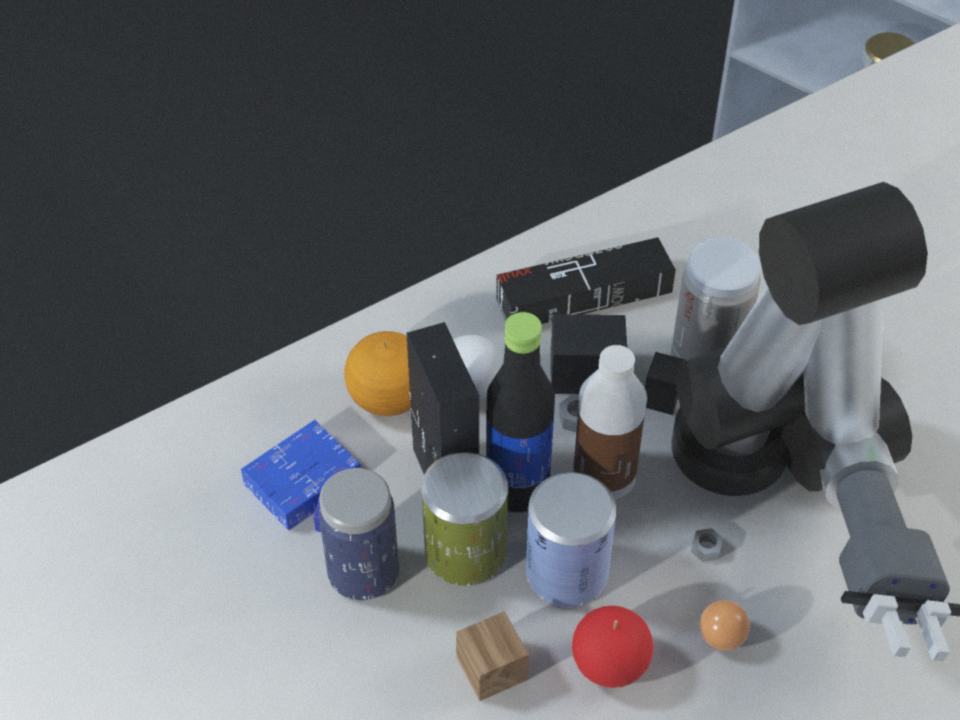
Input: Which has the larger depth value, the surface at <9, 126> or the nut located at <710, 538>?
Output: The surface at <9, 126>
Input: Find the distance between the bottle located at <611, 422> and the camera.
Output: 132 centimeters
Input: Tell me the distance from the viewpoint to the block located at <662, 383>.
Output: 145 centimeters
